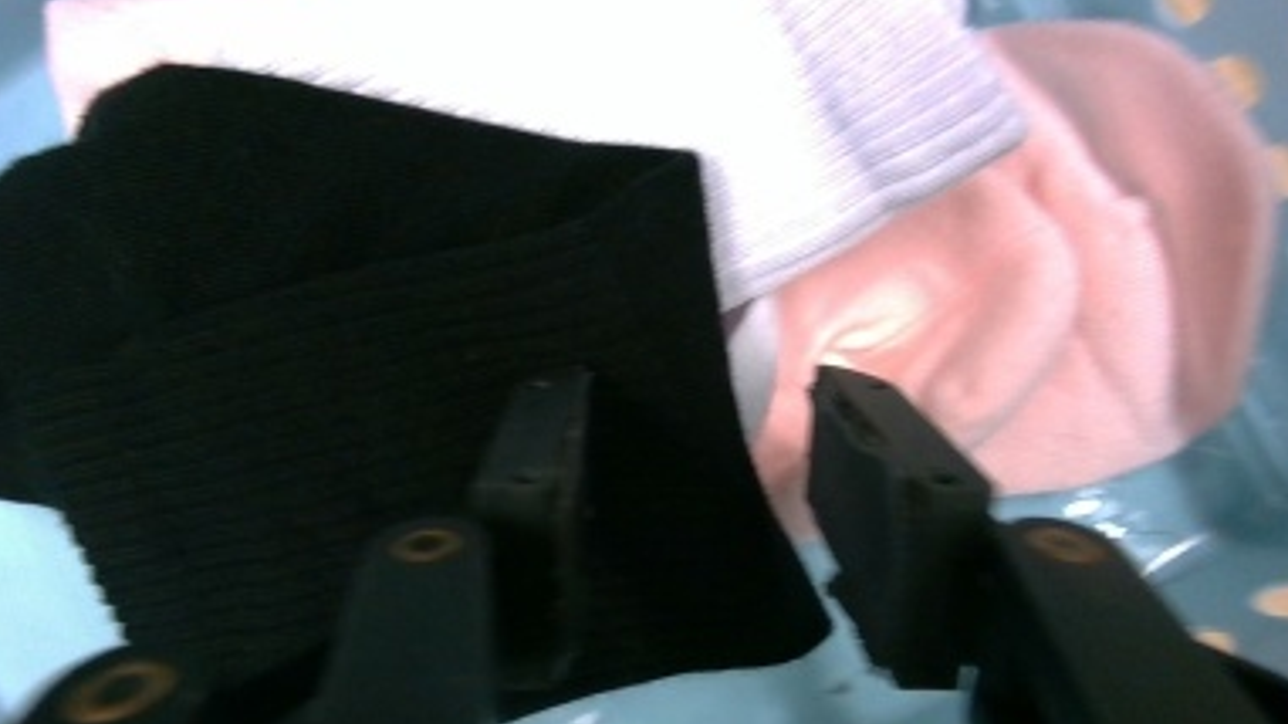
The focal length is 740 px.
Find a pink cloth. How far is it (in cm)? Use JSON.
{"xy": [1046, 302], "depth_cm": 11.3}
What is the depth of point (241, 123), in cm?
10.5
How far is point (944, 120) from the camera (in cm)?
10.0
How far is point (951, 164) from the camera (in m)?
0.100
